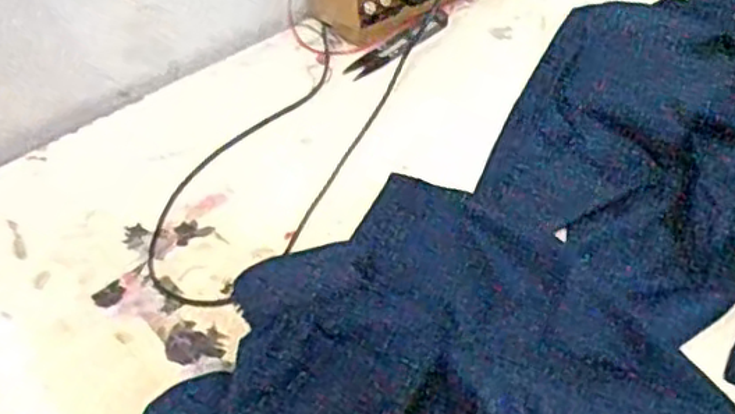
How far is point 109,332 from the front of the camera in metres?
0.553

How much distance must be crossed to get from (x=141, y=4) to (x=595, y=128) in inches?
14.65

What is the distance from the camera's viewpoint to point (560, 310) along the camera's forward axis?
0.502 metres

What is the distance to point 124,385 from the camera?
0.521 m

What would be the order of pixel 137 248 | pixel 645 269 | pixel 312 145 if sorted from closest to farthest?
pixel 645 269 < pixel 137 248 < pixel 312 145

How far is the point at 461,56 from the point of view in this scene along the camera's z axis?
2.305 feet

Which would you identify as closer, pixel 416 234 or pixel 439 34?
pixel 416 234

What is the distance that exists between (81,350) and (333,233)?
0.173 meters

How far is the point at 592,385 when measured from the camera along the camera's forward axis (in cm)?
45.1

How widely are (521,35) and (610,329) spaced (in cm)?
32.7

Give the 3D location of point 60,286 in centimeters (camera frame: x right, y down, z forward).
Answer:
(-20.1, 5.1, 57.9)

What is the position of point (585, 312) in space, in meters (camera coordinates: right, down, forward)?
(0.136, 0.066, 0.499)

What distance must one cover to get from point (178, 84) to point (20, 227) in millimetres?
174

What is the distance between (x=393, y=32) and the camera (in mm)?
735

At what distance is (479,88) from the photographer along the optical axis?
67.4cm

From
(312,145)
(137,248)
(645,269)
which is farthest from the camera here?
(312,145)

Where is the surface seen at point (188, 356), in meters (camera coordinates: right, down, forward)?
(-0.107, 0.090, 0.529)

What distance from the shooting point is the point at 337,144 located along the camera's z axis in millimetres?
648

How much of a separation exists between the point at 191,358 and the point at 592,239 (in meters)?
0.268

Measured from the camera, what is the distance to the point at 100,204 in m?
0.616

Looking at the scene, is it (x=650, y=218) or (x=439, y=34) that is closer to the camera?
(x=650, y=218)

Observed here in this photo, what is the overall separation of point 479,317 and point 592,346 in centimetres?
6.9
